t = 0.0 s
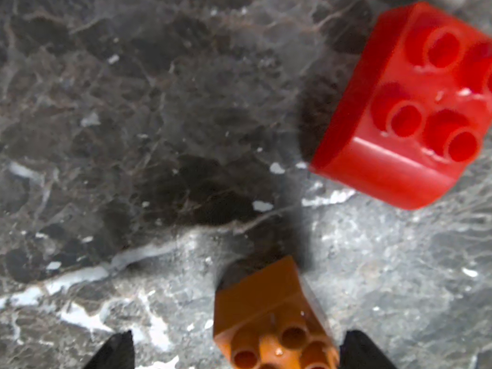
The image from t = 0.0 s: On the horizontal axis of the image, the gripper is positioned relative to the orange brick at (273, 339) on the left.
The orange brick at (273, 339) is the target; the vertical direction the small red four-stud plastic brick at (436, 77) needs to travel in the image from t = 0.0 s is down.
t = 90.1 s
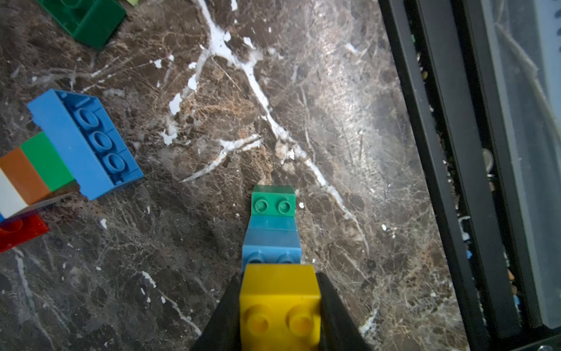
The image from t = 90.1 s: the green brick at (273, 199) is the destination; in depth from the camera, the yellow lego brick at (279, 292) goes farther
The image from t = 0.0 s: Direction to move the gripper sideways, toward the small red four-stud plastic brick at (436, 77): right.
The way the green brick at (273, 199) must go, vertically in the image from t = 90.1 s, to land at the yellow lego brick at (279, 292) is down.
